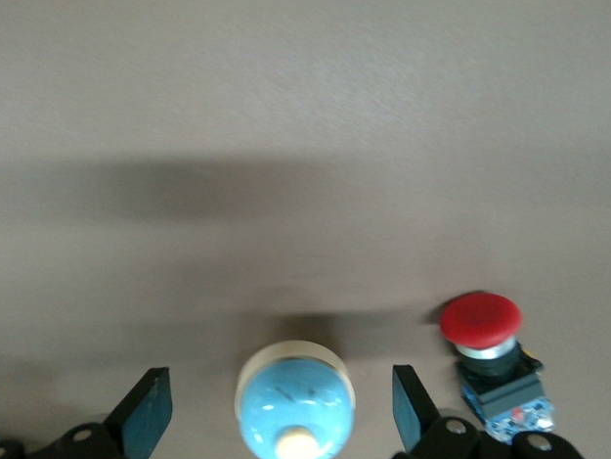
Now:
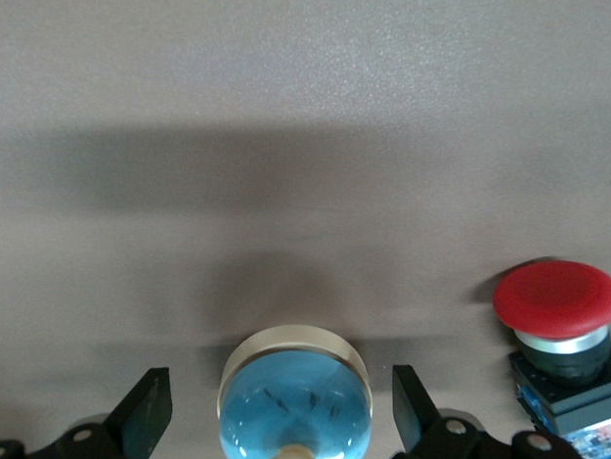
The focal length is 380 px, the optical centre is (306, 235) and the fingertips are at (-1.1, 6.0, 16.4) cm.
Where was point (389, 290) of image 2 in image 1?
[366, 314]
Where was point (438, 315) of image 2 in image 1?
[402, 333]
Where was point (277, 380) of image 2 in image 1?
[285, 381]
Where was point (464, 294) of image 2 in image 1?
[420, 317]
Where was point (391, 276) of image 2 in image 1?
[367, 304]
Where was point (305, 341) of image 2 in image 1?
[305, 352]
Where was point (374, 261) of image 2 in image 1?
[355, 293]
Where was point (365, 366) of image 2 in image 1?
[348, 372]
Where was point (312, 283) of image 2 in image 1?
[309, 309]
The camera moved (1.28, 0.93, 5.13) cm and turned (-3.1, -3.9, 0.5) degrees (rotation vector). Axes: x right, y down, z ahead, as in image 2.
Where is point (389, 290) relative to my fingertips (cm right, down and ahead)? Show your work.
In image 1: (366, 314)
Lens distortion: small
Corrected for the turn = (366, 314) rotated by (3.1, 3.9, -0.5) degrees = (393, 293)
Shift in x = 393 - 389 = 4 px, too small to triangulate
Depth ≈ 14.9 cm
Right of the camera = (x - centre x) · depth / focal length = (389 - 306) · 14.9 / 380 = 3.3 cm
Down from the camera = (y - centre y) · depth / focal length = (290 - 235) · 14.9 / 380 = 2.2 cm
Offset = (right, down, depth) - fingertips = (3.3, 2.2, 14.9) - (-1.1, 6.0, 16.4) = (4.4, -3.8, -1.5) cm
Between the fingers? no
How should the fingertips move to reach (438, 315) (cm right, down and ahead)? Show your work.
In image 1: (402, 333)
Lens distortion: small
Corrected for the turn = (402, 333) rotated by (3.1, 3.9, -0.5) degrees = (429, 312)
Shift in x = 429 - 438 = -9 px, too small to triangulate
Depth ≈ 15.2 cm
Right of the camera = (x - centre x) · depth / focal length = (438 - 306) · 15.2 / 380 = 5.3 cm
Down from the camera = (y - centre y) · depth / focal length = (315 - 235) · 15.2 / 380 = 3.2 cm
Offset = (right, down, depth) - fingertips = (5.3, 3.2, 15.2) - (-1.1, 6.0, 16.4) = (6.4, -2.8, -1.2) cm
Between the fingers? no
